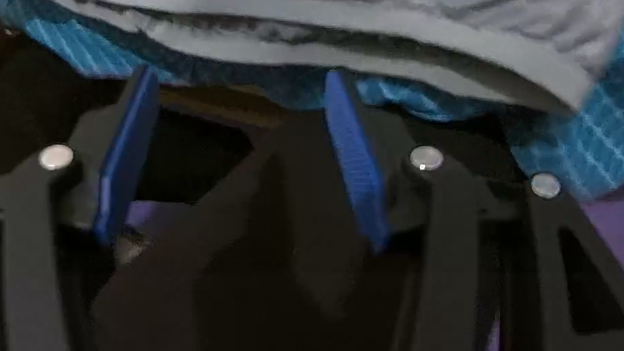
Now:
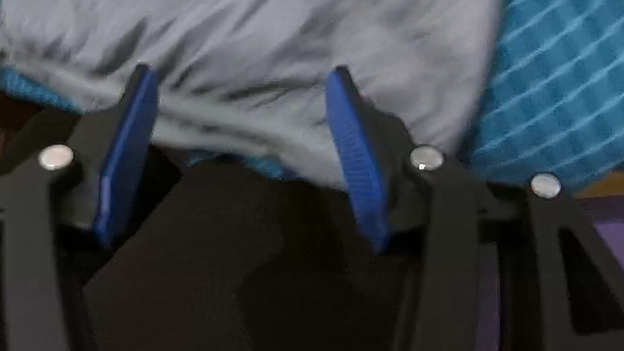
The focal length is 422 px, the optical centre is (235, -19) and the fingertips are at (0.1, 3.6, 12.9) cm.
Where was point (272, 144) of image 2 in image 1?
[395, 45]
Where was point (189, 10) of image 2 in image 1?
out of view
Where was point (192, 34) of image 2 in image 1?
out of view
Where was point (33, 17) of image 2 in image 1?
out of view
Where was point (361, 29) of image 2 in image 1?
out of view
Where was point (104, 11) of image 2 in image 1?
out of view
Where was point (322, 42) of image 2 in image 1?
out of view
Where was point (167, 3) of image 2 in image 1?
out of view
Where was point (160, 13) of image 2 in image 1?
out of view
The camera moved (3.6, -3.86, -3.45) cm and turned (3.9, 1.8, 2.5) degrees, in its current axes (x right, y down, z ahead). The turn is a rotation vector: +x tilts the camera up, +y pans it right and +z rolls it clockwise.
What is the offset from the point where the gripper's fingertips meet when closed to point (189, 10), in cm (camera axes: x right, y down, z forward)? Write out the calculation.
In image 1: out of view, so can't triangulate
Depth ≈ 20.1 cm
Right of the camera = (x - centre x) * depth / focal length = (189 - 235) * 20.1 / 422 = -2.2 cm
Down from the camera = (y - centre y) * depth / focal length = (10 - (-19)) * 20.1 / 422 = 1.4 cm
Offset = (right, down, depth) - fingertips = (-2.2, 1.4, 20.1) - (0.1, 3.6, 12.9) = (-2.3, -2.2, 7.2) cm
Would the fingertips close on that exact spot? no
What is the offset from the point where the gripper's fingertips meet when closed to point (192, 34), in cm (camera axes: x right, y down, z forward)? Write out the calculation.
In image 1: out of view, so can't triangulate
Depth ≈ 19.2 cm
Right of the camera = (x - centre x) * depth / focal length = (192 - 235) * 19.2 / 422 = -2.0 cm
Down from the camera = (y - centre y) * depth / focal length = (34 - (-19)) * 19.2 / 422 = 2.4 cm
Offset = (right, down, depth) - fingertips = (-2.0, 2.4, 19.2) - (0.1, 3.6, 12.9) = (-2.1, -1.2, 6.3) cm
Would the fingertips close on that exact spot? no
